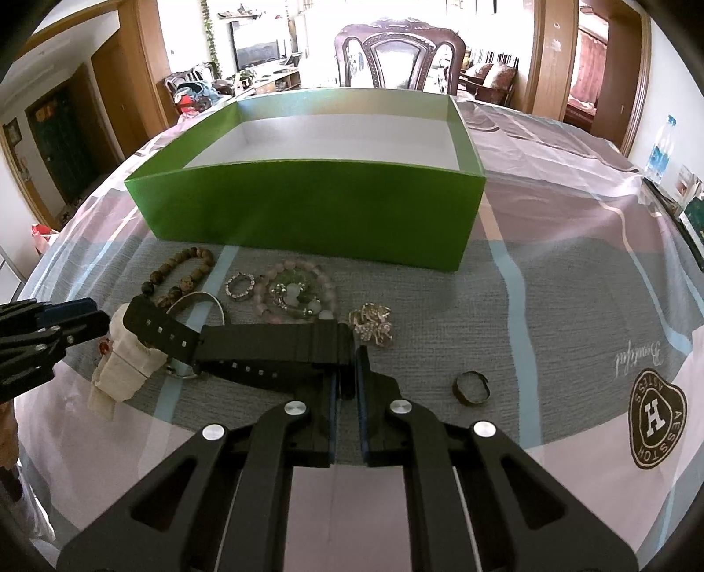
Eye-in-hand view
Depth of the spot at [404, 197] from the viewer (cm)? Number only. 13.5
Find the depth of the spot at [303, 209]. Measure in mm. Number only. 157
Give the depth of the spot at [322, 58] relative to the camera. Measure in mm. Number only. 3462
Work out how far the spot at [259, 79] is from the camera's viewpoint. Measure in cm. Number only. 302.0
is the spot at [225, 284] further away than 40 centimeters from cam no
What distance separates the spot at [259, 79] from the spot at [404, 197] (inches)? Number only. 173.7
